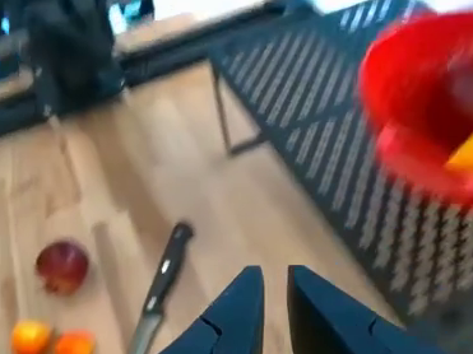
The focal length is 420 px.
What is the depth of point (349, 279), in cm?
38.3
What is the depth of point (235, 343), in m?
0.065
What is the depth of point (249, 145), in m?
0.505
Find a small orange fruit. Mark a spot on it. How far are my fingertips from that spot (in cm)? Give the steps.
Where the fingertips would meet: at (282, 281), depth ~ 10.9 cm
Small orange fruit: at (75, 341), depth ~ 35.4 cm
Ahead = object depth - fingertip depth = 35.4 - 10.9 = 24.5 cm
Right of the fingertips ~ -15.4 cm
Down from the fingertips ~ 9.4 cm
Total distance = sqrt(ahead**2 + right**2 + down**2) = sqrt(24.5**2 + (-15.4)**2 + 9.4**2) = 30.4 cm
